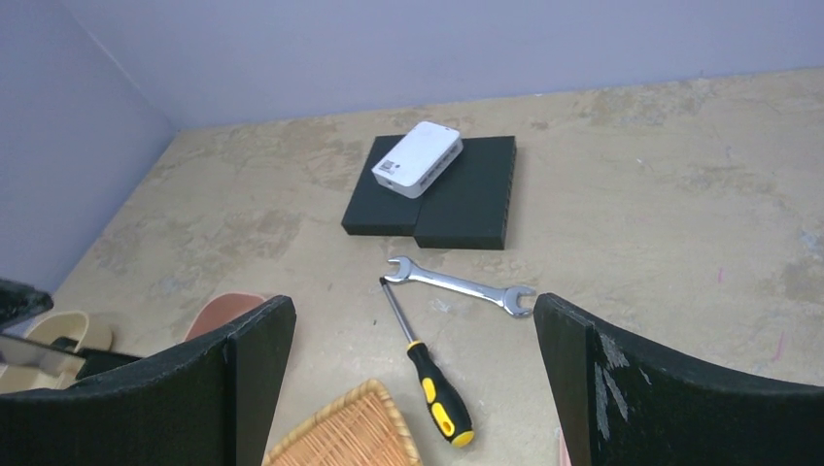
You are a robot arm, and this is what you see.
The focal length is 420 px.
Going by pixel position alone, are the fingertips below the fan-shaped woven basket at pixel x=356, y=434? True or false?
False.
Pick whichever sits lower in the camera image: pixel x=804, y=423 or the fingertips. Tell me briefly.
In the camera image, pixel x=804, y=423 appears lower than the fingertips.
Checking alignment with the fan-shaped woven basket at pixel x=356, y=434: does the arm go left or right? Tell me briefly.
My answer: left.
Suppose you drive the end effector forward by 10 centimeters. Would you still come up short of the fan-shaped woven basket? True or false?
False.
